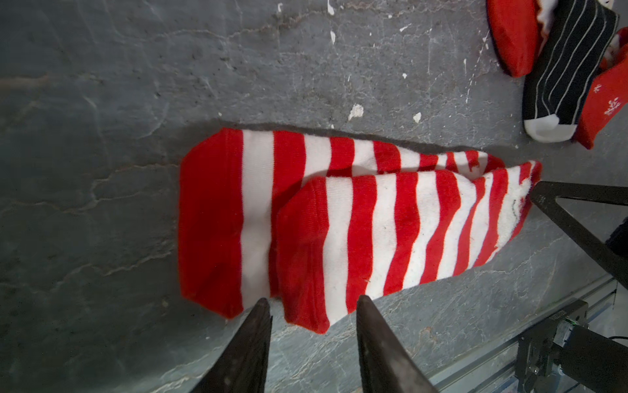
<question>So how far away from us is the spot at pixel (x=168, y=102) in this picture, in cm? A rough figure will do. Tell me briefly.</question>
<answer>9 cm, roughly.</answer>
<question>How far is the spot at pixel (x=102, y=317) located from the spot at pixel (x=168, y=102), in cm? A rough figure will do. Tell me briefly.</question>
<answer>Looks like 8 cm.</answer>
<question>Tell me the distance between the camera and the spot at pixel (x=102, y=317). Measure in cm. A rough figure will do. Tell me briefly.</question>
<answer>That's 9 cm.</answer>
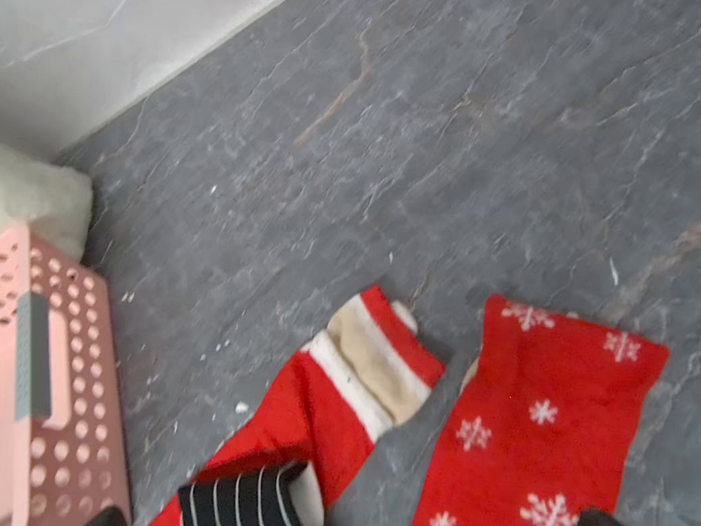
<question>So how far away from us is the spot at pixel (x=596, y=136) in this picture, in cm? A rough figure will do. Tell me briefly.</question>
<answer>28 cm, roughly.</answer>
<question>How far is the spot at pixel (x=479, y=142) located from the spot at pixel (x=550, y=255), in cm? A rough figure will do. Tell me briefly.</question>
<answer>Looks like 9 cm.</answer>
<question>Tell me the distance between the camera and the spot at pixel (x=550, y=255). Measure in cm. A rough figure will do. Tell me briefly.</question>
<answer>That's 26 cm.</answer>
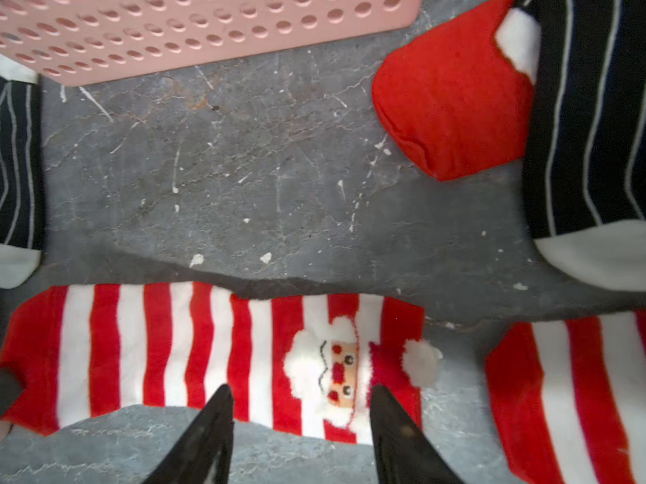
<question>So how far away from us is the spot at pixel (x=130, y=127) in this picture, in cm? A rough figure will do. Tell me briefly.</question>
<answer>20 cm, roughly.</answer>
<question>How far is the spot at pixel (x=516, y=113) located from the spot at pixel (x=230, y=157), in cm? A rough figure will do. Tell me briefly.</question>
<answer>Looks like 17 cm.</answer>
<question>Tell me the distance between the camera and the spot at pixel (x=230, y=157). Measure in cm. A rough figure will do. Tell me briefly.</question>
<answer>That's 18 cm.</answer>
